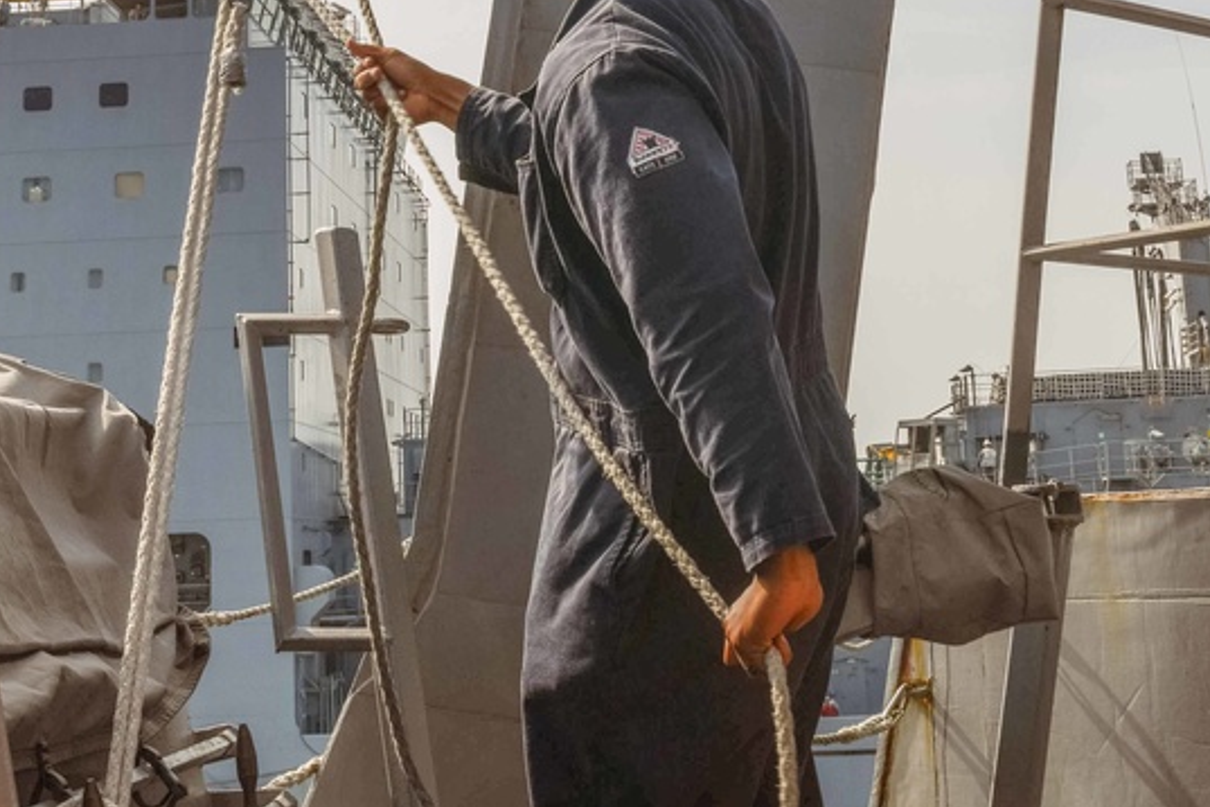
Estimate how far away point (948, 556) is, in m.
2.37
